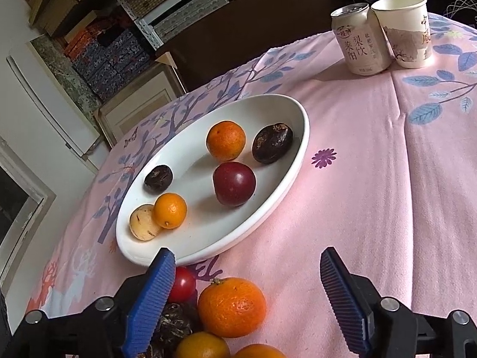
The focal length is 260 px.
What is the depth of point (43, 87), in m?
1.10
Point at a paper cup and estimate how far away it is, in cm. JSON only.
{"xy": [402, 15], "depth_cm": 20.7}
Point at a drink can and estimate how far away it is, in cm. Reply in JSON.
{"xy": [357, 28], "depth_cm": 25.7}
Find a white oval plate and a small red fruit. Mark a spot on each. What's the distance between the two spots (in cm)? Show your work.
White oval plate: at (212, 228), depth ≈ 24.9 cm
Small red fruit: at (234, 179), depth ≈ 23.3 cm
Offset in the image plane ≈ 5.1 cm
Depth offset = 24.9 − 23.3 = 1.6 cm
Distance = √(offset in the image plane² + depth offset²) = √(5.1² + 1.6²) = 5.3 cm
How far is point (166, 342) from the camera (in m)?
0.17
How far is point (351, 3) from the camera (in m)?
0.82
